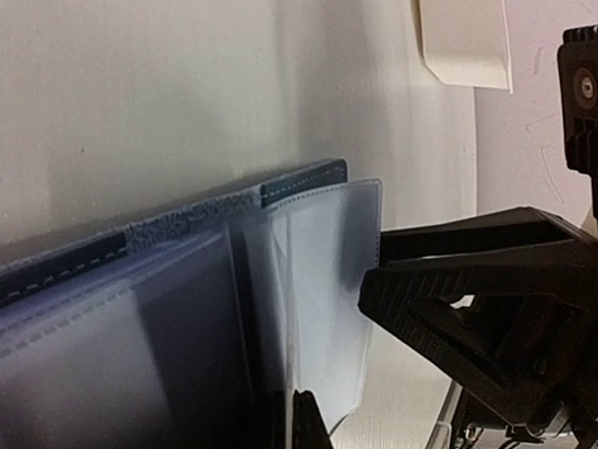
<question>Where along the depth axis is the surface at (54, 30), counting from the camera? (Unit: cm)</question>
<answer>5.7 cm</answer>
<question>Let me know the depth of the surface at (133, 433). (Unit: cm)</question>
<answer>6.9 cm</answer>
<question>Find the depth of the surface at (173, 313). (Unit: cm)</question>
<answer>7.9 cm</answer>
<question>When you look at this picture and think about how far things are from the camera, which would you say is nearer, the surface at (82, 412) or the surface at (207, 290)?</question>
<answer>the surface at (82, 412)</answer>
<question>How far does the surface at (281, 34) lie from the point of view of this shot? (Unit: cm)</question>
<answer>11.7 cm</answer>
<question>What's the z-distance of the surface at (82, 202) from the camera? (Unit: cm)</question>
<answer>6.6 cm</answer>
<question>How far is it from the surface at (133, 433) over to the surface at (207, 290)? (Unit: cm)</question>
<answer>3.3 cm</answer>
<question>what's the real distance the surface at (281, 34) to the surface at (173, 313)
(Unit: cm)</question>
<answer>8.3 cm</answer>
